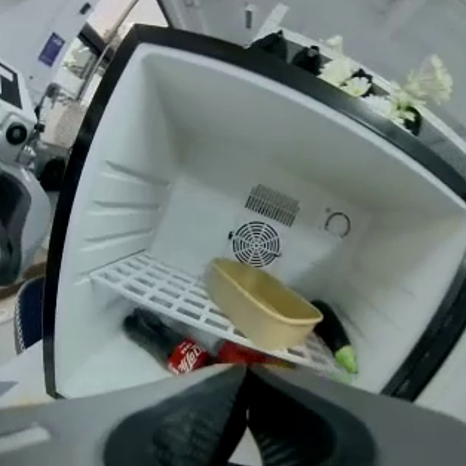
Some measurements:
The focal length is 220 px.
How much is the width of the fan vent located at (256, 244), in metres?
0.084 m, roughly.

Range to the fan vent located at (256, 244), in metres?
Estimated at 0.394 m.

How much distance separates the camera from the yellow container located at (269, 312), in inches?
Around 9.3 in.

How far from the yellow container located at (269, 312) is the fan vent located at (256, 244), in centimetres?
It's about 17.7 cm.

